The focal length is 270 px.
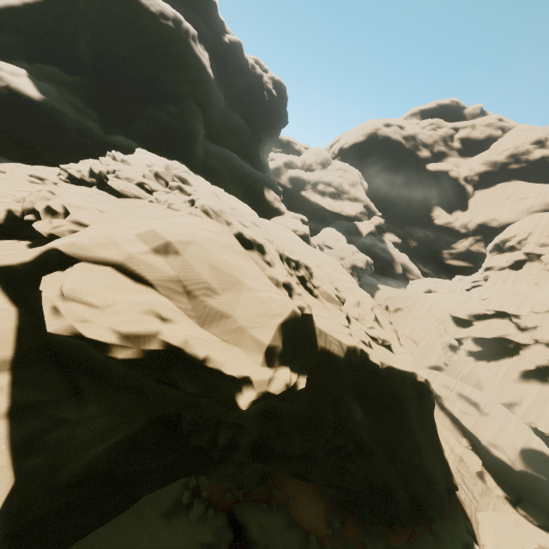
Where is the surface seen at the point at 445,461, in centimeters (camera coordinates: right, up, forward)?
(1218, -1328, 1953)

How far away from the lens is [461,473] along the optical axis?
82.4 feet

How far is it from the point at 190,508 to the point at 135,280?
14831 mm

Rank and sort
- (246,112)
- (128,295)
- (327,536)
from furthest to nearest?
1. (246,112)
2. (327,536)
3. (128,295)

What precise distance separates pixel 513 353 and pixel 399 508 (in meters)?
25.3

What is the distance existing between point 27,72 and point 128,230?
2678 cm

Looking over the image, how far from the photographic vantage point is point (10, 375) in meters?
6.34

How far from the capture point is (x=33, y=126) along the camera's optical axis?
22.6 m

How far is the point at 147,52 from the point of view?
31156 millimetres

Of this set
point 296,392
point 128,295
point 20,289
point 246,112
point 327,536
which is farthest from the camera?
point 246,112

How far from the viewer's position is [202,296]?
8711mm

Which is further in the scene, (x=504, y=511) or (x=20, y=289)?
(x=504, y=511)

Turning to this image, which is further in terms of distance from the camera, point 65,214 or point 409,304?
point 409,304

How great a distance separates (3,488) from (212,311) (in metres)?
5.49

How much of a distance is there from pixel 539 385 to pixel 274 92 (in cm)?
6169

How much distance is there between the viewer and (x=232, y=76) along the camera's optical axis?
5050 centimetres

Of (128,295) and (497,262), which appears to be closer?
(128,295)

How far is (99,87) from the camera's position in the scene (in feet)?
98.8

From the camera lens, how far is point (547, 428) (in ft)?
82.2

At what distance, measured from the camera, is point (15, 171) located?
52.9 feet

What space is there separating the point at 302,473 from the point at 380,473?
16.0 ft

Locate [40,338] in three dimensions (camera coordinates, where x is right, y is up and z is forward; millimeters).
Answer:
(-6147, -1681, 7219)

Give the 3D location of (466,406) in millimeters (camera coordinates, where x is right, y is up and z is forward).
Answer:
(20287, -13933, 29047)
